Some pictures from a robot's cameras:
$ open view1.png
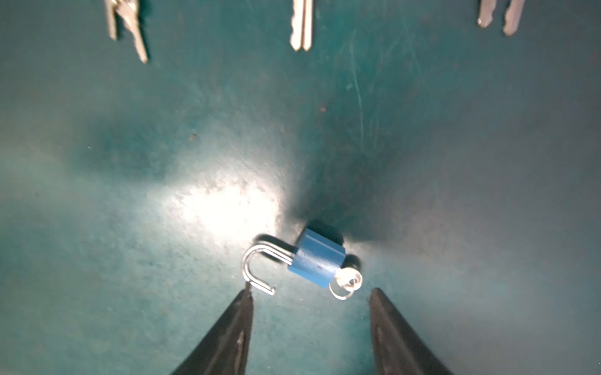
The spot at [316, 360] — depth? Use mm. 145 mm.
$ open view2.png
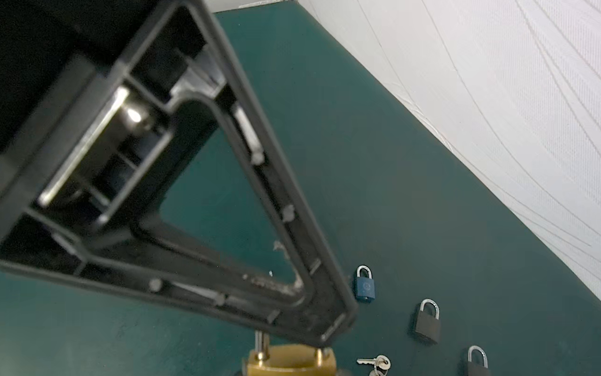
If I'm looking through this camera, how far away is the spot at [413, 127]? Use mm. 639 mm.
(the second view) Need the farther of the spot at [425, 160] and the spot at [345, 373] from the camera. The spot at [425, 160].
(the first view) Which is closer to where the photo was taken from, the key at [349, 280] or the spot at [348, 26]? The spot at [348, 26].
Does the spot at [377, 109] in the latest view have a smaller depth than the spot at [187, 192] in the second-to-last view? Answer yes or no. No.
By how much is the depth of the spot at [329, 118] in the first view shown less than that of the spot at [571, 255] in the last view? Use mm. 433 mm.
